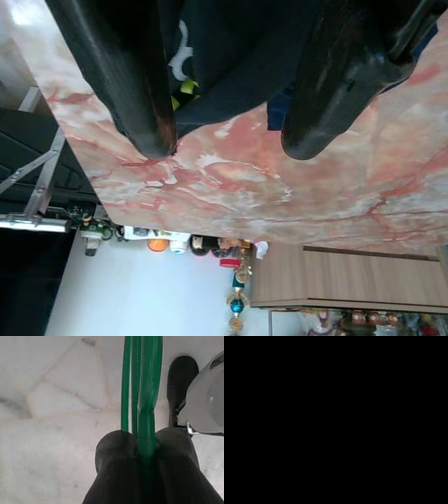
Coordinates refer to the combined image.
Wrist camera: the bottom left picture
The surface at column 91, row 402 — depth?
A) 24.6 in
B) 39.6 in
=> A
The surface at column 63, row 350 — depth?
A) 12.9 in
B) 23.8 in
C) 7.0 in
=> B
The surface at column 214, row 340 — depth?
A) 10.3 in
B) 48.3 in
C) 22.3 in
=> C
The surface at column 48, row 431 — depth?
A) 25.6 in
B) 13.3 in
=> A
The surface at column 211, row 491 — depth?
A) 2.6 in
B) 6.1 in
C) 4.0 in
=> A
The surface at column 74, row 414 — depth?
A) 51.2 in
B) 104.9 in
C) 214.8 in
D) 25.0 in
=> D
